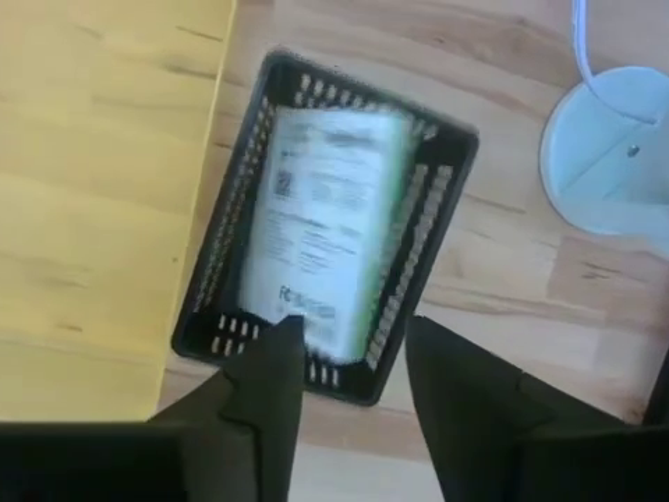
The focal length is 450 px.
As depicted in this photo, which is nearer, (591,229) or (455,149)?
(455,149)

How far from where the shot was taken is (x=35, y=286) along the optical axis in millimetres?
257

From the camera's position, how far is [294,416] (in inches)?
3.56

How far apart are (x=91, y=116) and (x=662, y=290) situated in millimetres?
393

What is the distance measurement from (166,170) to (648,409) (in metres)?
0.379

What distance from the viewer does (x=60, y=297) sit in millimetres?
261

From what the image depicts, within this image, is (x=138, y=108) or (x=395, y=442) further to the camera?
(x=395, y=442)

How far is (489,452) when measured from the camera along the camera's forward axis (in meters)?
0.068

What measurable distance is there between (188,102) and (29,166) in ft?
0.316

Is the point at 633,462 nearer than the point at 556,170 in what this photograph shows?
Yes

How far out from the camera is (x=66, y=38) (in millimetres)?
238

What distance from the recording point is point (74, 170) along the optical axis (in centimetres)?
25.0

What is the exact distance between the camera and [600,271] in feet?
1.037

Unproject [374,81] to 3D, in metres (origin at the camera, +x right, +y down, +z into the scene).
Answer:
(0.023, -0.100, 0.269)

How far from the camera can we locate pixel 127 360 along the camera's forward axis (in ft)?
0.894

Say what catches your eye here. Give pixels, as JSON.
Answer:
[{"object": "white labelled packet", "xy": [329, 230]}, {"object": "small black mesh bin", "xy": [232, 335]}]

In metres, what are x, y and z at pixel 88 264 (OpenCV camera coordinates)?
(-0.146, 0.008, 0.260)

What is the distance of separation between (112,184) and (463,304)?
23.1 centimetres
